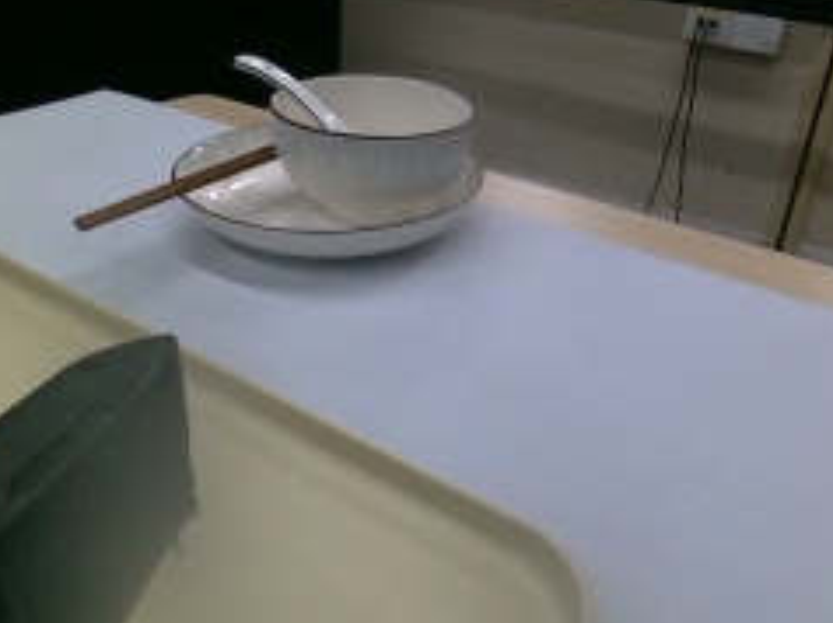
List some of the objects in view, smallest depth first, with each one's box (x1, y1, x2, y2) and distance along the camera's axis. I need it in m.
white bowl: [270, 74, 472, 224], 0.388 m
brown wooden chopstick: [74, 144, 276, 231], 0.401 m
white spoon: [234, 52, 350, 133], 0.437 m
white plate: [175, 126, 483, 259], 0.447 m
white power outlet: [682, 7, 784, 56], 1.396 m

